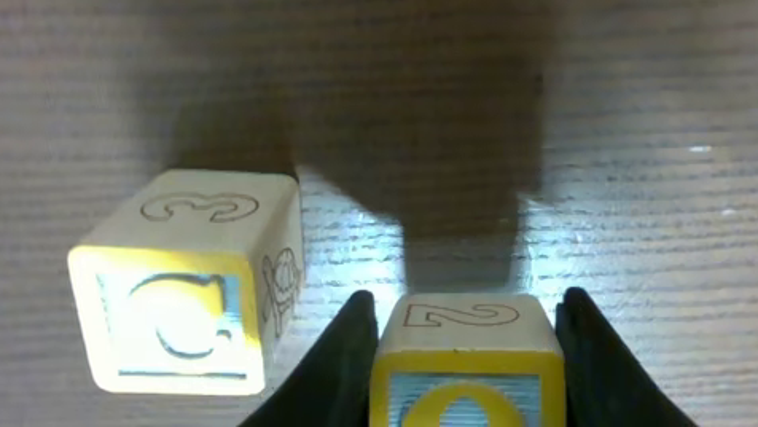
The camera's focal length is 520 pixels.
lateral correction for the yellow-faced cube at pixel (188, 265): left
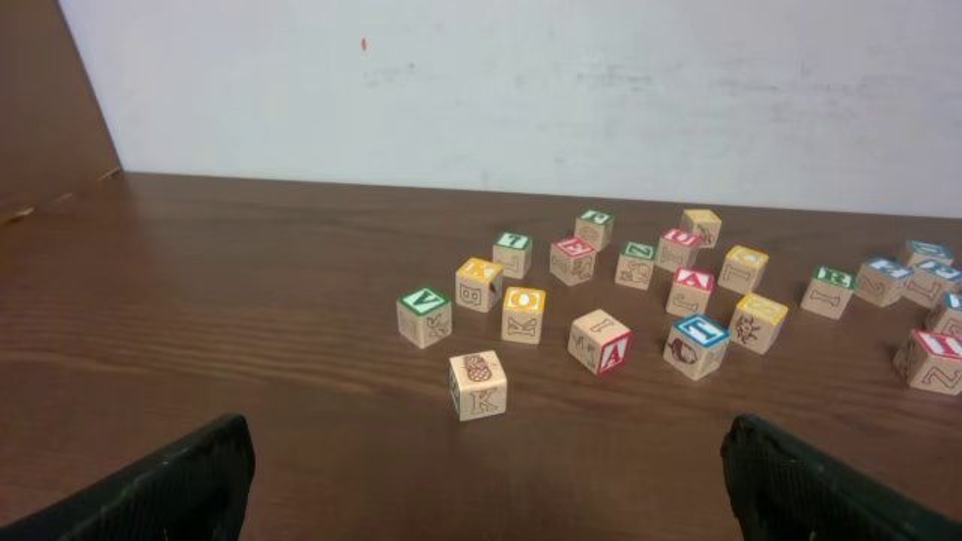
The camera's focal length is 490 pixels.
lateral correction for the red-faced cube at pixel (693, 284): right
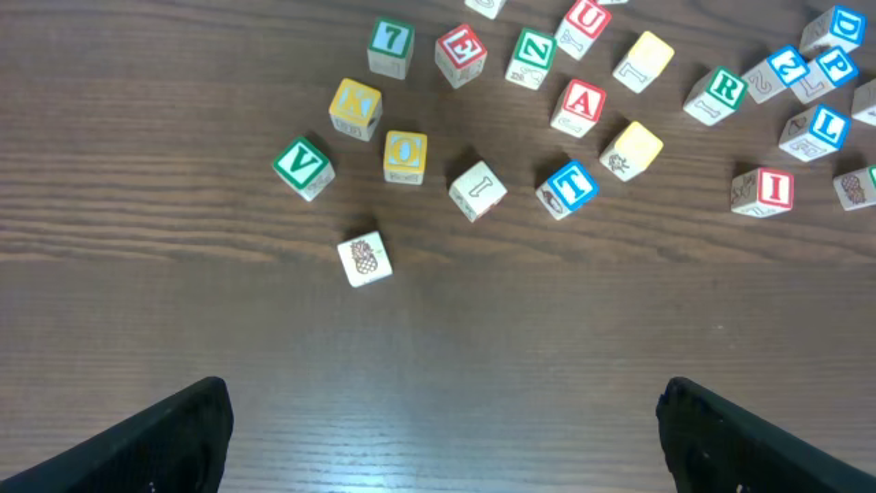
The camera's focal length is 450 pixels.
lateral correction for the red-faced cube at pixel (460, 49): right
